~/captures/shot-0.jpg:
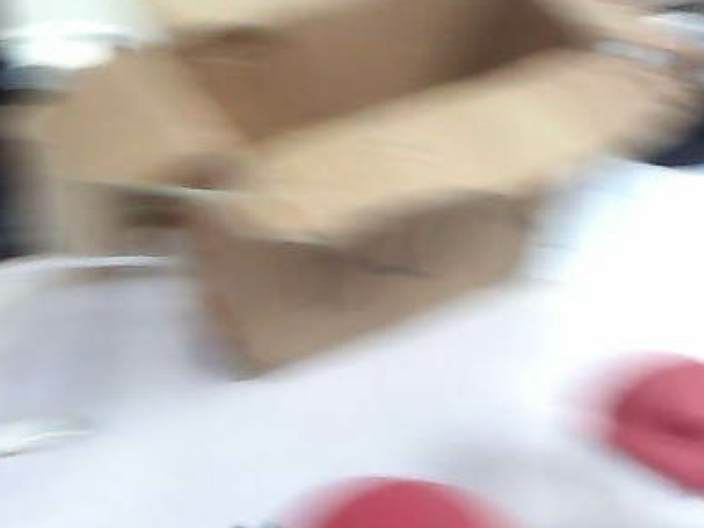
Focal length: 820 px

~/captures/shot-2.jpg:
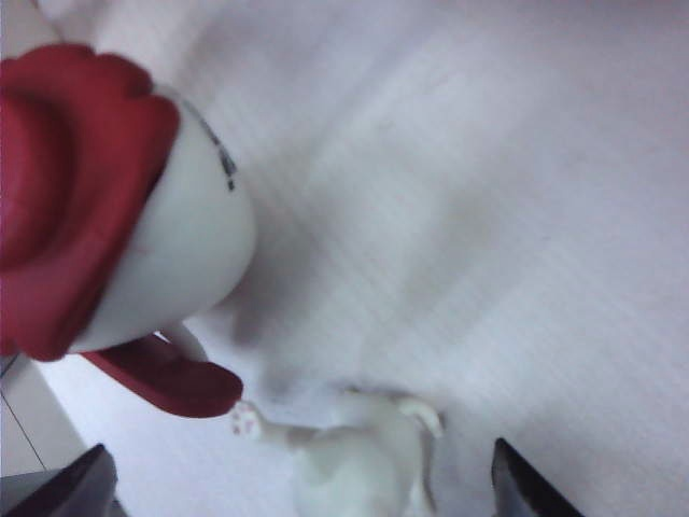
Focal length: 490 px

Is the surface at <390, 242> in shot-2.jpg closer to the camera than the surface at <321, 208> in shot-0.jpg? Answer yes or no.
yes
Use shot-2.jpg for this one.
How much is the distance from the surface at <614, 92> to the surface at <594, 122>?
9 millimetres
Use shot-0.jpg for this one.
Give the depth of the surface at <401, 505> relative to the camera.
224 millimetres
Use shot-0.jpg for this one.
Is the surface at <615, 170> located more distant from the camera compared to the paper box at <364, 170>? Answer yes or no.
yes
